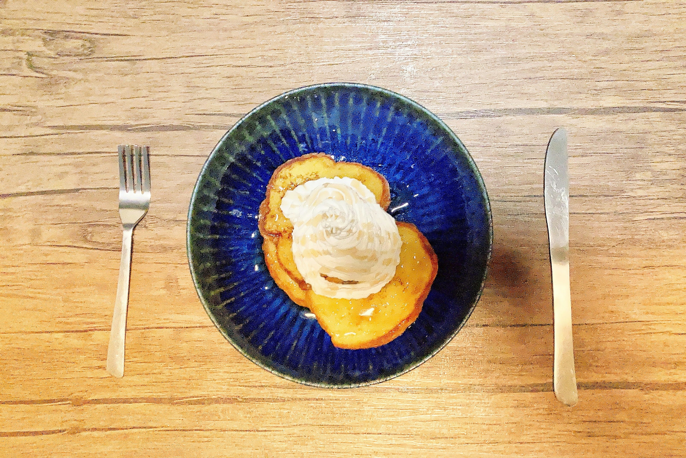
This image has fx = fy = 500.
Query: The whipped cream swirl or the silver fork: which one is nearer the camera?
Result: the whipped cream swirl
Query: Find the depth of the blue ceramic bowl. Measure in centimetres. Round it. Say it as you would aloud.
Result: thirty-nine centimetres
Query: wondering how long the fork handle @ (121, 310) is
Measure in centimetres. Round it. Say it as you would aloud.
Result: twelve centimetres
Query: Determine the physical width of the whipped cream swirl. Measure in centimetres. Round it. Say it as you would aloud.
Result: nine centimetres
